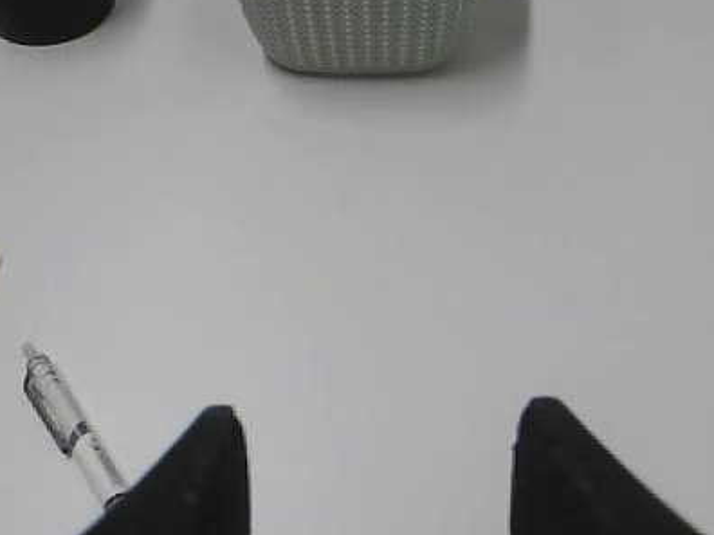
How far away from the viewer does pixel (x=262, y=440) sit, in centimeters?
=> 37.6 cm
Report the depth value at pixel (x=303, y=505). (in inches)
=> 14.1 in
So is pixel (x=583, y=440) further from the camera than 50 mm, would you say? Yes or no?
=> yes
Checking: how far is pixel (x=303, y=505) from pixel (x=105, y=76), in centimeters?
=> 29.8 cm
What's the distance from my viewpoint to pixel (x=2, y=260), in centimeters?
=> 44.5 cm
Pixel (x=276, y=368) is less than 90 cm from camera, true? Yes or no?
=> yes
